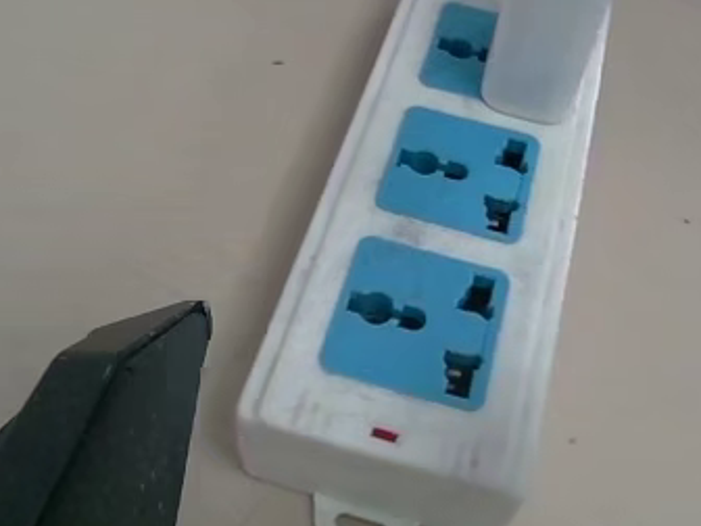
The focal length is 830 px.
- Tell me the distance from the viewpoint to pixel x=405, y=218. I need it in centimeters. Digits only.
= 17.7
- Tell me the distance from the viewpoint to pixel x=460, y=80. I need it in centimeters. Digits only.
= 20.0
- Tell me the distance from the viewpoint to pixel x=478, y=101. I need it in centimeters. Digits only.
= 19.7
- Tell me the distance from the viewpoint to pixel x=84, y=174. I need it in centimeters. Digits only.
= 22.9
- Tell me the distance from the viewpoint to pixel x=339, y=522. I need it in centimeters. Digits only.
= 17.4
